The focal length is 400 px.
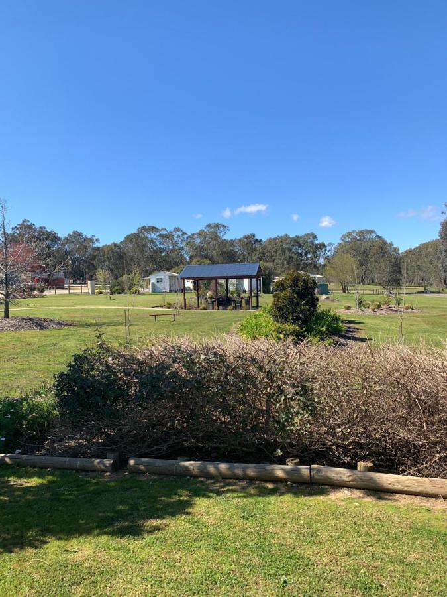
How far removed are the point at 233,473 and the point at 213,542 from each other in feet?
3.84

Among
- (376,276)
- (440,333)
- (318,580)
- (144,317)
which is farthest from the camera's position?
(376,276)

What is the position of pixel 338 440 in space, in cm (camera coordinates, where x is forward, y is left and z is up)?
(412, -118, -145)

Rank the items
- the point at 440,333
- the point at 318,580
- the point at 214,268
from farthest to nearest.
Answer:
the point at 214,268
the point at 440,333
the point at 318,580

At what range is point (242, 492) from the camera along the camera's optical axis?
144 inches

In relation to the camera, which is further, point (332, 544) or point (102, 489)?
point (102, 489)

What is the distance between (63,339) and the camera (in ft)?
43.8

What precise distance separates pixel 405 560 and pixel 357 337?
1178cm

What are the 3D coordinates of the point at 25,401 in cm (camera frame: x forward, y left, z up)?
(563, 277, -144)

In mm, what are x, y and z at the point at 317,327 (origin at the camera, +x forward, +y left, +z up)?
(12516, -2919, -894)

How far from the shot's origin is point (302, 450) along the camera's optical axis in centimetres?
433

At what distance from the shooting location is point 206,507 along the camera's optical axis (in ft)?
11.0

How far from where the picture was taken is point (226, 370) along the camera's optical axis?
4344 mm

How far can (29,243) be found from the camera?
21203 mm

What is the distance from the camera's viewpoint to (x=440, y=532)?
9.34 feet

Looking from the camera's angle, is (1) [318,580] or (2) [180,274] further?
(2) [180,274]

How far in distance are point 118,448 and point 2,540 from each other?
6.10 ft

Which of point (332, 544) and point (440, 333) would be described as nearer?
point (332, 544)

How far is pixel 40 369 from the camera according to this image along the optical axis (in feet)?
29.5

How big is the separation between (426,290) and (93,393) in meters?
64.8

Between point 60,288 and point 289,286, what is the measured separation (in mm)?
64892

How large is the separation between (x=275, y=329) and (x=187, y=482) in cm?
750

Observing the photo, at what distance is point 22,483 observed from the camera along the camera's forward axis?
158 inches
